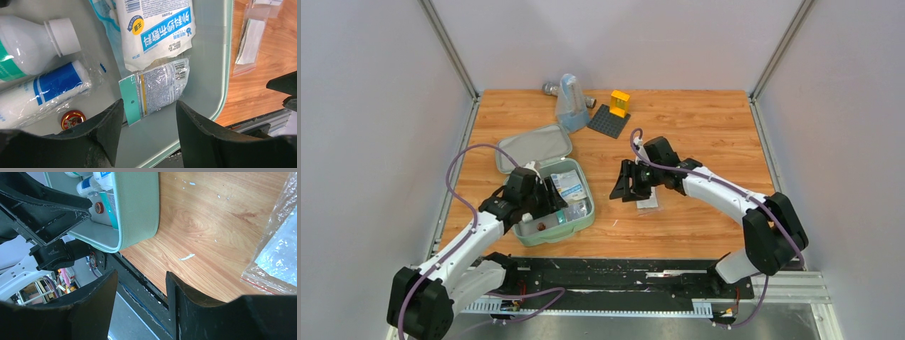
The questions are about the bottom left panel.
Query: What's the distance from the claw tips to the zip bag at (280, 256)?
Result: 141 millimeters
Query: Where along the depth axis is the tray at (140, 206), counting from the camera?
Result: 207 millimeters
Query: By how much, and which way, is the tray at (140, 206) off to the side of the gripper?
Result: 4 millimeters left
